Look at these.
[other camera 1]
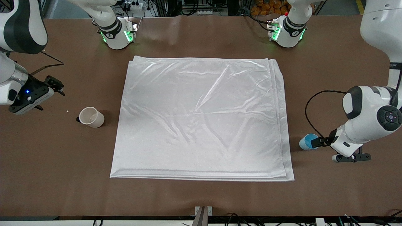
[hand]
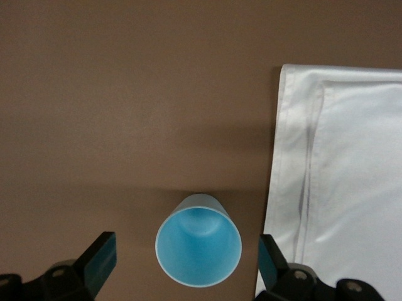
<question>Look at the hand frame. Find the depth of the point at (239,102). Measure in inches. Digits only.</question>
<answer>11.2</answer>
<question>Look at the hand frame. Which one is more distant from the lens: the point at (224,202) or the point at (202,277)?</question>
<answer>point at (224,202)</answer>
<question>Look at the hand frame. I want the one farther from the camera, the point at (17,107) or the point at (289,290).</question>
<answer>point at (17,107)</answer>
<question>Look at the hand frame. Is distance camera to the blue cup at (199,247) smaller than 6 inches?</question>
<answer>no</answer>
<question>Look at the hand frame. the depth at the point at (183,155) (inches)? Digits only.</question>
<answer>11.5</answer>
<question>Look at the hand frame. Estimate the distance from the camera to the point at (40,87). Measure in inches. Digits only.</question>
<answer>11.3</answer>
